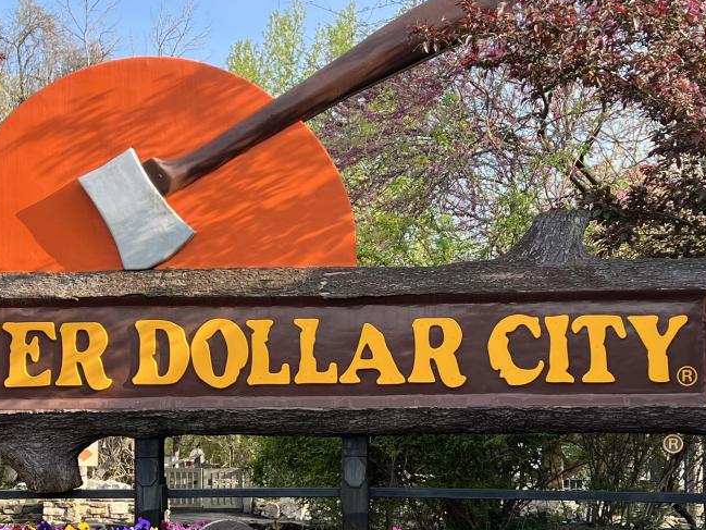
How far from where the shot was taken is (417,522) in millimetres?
8259

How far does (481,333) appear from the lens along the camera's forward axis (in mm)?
5641

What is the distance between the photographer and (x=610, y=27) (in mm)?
6383

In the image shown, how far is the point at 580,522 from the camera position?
8.38 m

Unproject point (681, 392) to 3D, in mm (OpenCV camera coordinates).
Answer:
(1821, 712, 5569)

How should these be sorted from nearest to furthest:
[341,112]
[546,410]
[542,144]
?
1. [546,410]
2. [542,144]
3. [341,112]

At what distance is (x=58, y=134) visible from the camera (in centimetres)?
610

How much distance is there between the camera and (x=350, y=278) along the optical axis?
5.69m

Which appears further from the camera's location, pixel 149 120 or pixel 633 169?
pixel 633 169

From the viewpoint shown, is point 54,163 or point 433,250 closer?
point 54,163

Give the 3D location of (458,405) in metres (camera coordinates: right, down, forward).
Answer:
(0.59, 0.79, 5.58)

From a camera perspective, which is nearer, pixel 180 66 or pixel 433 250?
pixel 180 66

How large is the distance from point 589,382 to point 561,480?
3694 millimetres

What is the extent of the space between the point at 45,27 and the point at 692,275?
18.8 meters

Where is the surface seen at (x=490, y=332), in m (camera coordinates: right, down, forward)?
(0.77, 0.39, 5.63)

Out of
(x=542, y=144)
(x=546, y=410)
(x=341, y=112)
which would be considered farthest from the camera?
(x=341, y=112)

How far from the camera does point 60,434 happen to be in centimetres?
572

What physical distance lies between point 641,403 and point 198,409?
98.0 inches

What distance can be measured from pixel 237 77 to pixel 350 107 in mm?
5817

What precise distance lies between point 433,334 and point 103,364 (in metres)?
1.93

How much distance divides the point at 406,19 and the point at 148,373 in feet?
8.74

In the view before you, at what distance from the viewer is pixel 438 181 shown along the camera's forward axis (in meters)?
10.9

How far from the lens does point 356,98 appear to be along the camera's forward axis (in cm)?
1183
